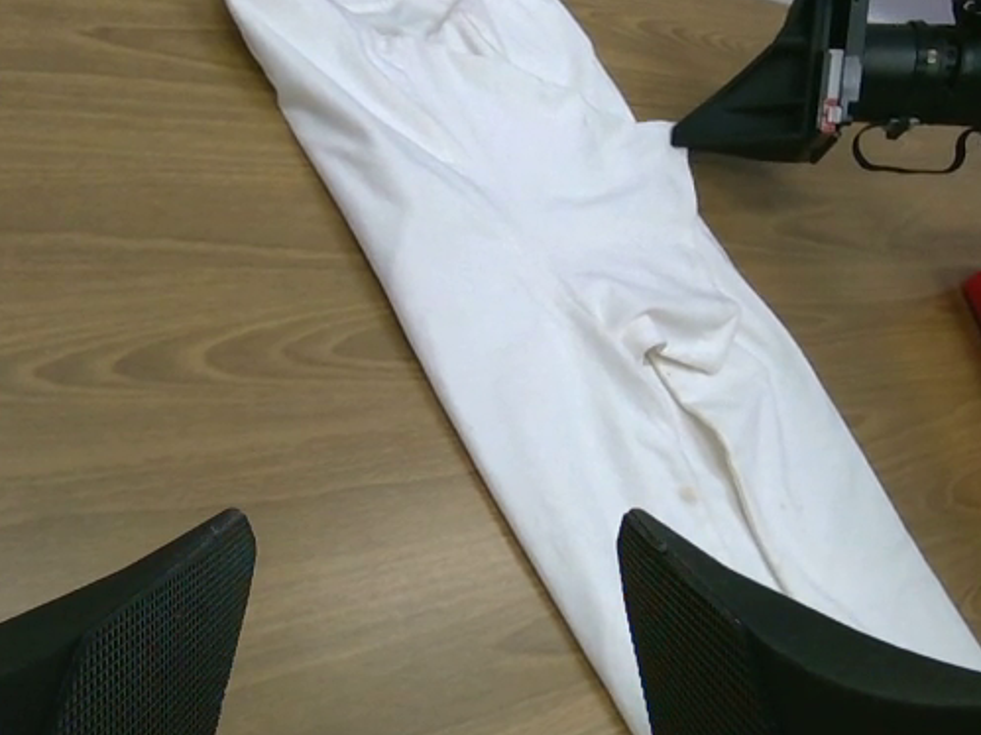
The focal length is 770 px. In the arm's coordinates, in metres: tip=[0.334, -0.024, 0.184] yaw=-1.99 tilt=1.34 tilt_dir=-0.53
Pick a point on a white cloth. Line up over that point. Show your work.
White cloth: at (612, 372)
Spot straight below the gripper: (253, 656)
Offset right in the image ≈ 0.166 m
Offset up in the image ≈ 0.153 m
Image right, in the arm's axes = (cos(yaw), sin(yaw)) = (cos(-1.99), sin(-1.99)) = (-0.407, -0.913)
Image up, in the arm's axes = (-sin(yaw), cos(yaw)) = (0.913, -0.407)
Move = offset right · image right + offset up · image up = 0.166 · (-0.407, -0.913) + 0.153 · (0.913, -0.407) = (0.072, -0.214) m
New position = tip + move = (0.334, -0.024) + (0.072, -0.214) = (0.406, -0.238) m
Length of the move = √(0.072² + (-0.214)²) = 0.226 m
Lined up already (within 0.02 m)? 0.226 ≥ 0.02, so no
